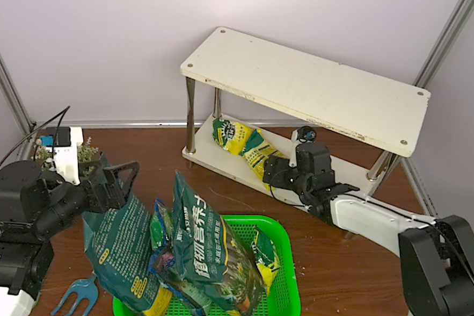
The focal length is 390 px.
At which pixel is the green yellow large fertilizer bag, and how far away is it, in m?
(208, 250), 0.726 m
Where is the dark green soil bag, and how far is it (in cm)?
(119, 246), 72.6 cm
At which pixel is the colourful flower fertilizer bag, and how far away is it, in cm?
(162, 231), 78.2 cm
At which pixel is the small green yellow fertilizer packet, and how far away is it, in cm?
(265, 251), 84.4 cm
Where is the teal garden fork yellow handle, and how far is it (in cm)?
(78, 287), 88.7 cm
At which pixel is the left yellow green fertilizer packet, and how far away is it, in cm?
(239, 138), 106.7 cm
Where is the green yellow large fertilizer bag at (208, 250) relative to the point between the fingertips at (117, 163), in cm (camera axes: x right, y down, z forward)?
16.2, 16.3, 3.1
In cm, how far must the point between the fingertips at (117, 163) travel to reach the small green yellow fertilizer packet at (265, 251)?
38.2
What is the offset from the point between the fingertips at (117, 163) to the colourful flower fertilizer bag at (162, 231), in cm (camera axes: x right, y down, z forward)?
7.3, 13.9, 8.8
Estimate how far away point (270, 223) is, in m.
0.899
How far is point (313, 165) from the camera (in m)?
0.742
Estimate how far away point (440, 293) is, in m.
0.487
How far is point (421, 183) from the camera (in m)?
1.149
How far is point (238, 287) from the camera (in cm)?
74.0
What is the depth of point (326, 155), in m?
0.744
